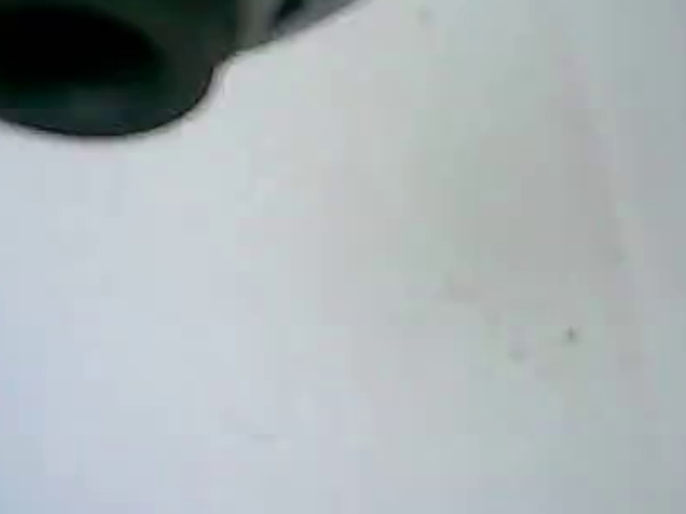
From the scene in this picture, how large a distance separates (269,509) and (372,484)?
38 mm

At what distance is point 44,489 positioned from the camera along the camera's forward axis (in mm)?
286

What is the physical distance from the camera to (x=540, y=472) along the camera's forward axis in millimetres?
262

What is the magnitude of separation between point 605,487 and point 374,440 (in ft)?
0.268

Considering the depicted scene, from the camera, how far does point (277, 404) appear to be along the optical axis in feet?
0.918

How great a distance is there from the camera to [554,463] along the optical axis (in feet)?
0.860

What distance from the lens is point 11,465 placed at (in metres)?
0.289

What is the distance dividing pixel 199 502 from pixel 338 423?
5.7cm

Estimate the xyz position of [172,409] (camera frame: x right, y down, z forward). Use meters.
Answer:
(-0.062, 0.056, 0.285)

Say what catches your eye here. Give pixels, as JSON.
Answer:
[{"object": "black sleeve", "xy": [58, 53]}]

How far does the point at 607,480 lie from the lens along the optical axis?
259 millimetres

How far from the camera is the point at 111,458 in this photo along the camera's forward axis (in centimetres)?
28.4

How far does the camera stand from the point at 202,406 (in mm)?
283

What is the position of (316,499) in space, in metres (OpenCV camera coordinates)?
(-0.009, 0.086, 0.271)
